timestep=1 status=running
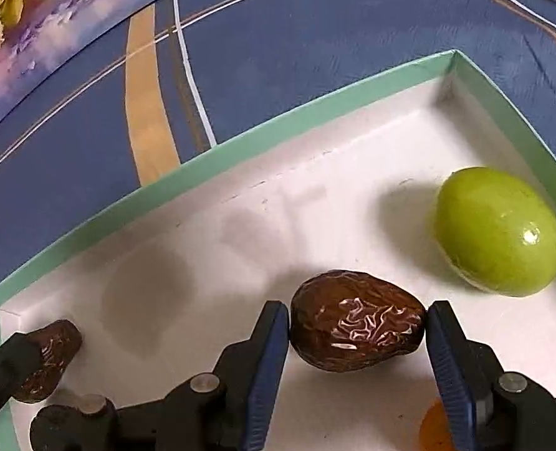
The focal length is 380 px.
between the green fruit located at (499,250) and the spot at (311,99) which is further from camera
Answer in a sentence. That would be the spot at (311,99).
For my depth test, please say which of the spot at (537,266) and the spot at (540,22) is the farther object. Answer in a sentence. The spot at (540,22) is more distant.
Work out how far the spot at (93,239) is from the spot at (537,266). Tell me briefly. ~0.187 metres
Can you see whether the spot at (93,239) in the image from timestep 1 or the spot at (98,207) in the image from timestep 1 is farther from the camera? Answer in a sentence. I think the spot at (98,207) in the image from timestep 1.
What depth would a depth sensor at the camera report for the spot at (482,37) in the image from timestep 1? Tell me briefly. Roughly 0.168 metres from the viewpoint.
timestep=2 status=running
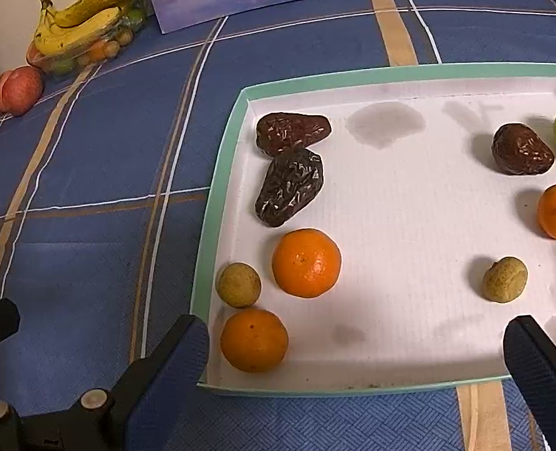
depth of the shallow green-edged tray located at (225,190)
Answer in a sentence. It's about 0.265 metres away.
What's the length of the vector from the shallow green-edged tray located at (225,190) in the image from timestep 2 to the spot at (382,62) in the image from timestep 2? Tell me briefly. roughly 0.185 metres
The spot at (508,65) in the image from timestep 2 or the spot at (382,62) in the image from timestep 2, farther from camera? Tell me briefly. The spot at (382,62) in the image from timestep 2.
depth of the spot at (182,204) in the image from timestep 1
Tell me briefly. About 0.172 metres from the camera.
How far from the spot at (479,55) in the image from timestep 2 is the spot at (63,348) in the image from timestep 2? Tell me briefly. Around 0.437 metres, point to point.
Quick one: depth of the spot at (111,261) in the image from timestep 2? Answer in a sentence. That's 0.287 metres.
